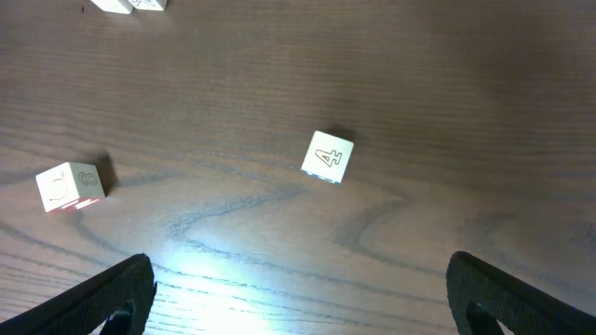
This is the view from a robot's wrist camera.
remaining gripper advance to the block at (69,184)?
13.0 cm or so.
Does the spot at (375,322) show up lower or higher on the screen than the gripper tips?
The spot at (375,322) is lower in the photo.
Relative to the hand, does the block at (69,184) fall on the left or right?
The answer is left.
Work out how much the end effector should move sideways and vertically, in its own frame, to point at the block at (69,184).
Shift 17.4 cm left and 3.7 cm down.
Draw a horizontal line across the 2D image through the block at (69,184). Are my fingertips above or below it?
The fingertips appear below the block at (69,184) in the 2D image.
